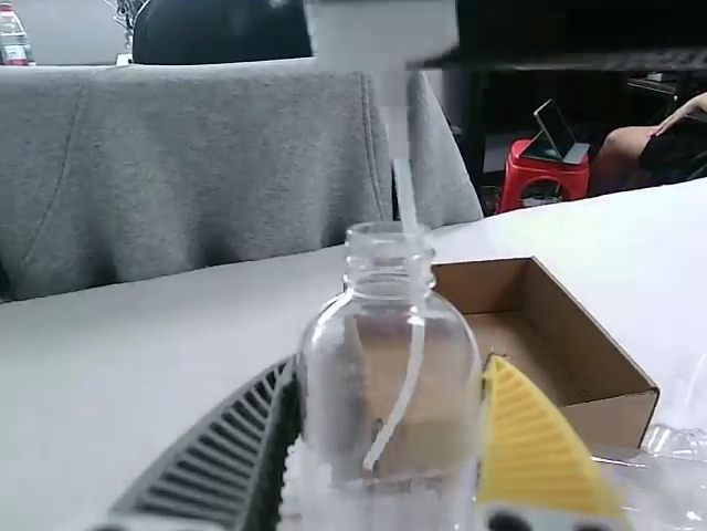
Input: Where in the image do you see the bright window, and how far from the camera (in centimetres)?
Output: I can't answer that: there isn't a bright window in the photo.
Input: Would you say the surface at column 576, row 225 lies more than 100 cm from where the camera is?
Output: no
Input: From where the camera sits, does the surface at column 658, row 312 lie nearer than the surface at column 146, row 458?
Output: no
